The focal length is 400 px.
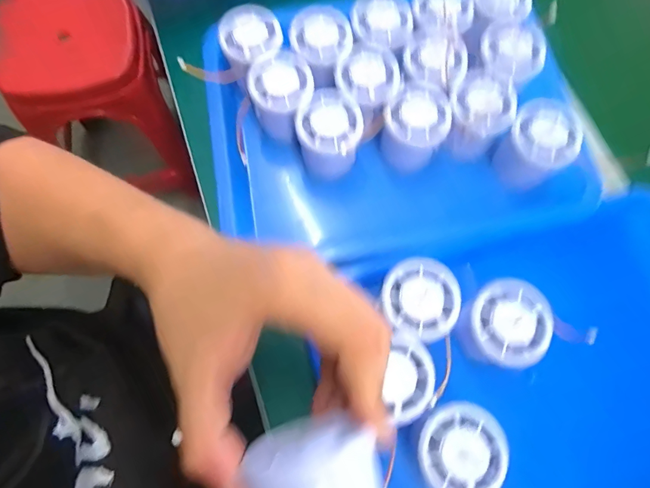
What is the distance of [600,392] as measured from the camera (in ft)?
1.134

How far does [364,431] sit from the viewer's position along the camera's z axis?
0.524 ft

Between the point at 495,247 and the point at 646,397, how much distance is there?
0.558ft

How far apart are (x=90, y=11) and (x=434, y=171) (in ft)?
2.765

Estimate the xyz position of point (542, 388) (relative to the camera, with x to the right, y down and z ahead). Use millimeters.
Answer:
(199, 132, 362)

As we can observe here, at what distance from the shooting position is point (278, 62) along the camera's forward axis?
35.2cm

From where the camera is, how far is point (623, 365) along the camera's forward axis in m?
0.347

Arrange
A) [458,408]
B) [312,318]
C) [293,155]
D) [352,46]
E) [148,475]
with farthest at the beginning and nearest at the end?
1. [293,155]
2. [352,46]
3. [148,475]
4. [458,408]
5. [312,318]

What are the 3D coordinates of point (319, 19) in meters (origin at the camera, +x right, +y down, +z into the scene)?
(-0.005, -0.206, 0.365)

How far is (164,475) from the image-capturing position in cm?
32.1

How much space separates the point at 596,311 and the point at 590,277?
0.032m

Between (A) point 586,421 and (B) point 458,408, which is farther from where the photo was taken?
(A) point 586,421

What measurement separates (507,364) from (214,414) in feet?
0.680

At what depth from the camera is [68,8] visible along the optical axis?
80.7 centimetres

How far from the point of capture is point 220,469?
156 millimetres

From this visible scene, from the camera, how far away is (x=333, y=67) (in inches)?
13.96

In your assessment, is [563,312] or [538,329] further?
[563,312]

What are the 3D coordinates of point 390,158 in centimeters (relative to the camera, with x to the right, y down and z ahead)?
(6.2, -8.0, 37.4)

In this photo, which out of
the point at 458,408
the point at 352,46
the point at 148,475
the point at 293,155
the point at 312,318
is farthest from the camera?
the point at 293,155

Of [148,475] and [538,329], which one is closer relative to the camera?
[538,329]

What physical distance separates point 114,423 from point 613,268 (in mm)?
449

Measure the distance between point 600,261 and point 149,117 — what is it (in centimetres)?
82.5

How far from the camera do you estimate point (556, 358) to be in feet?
1.207
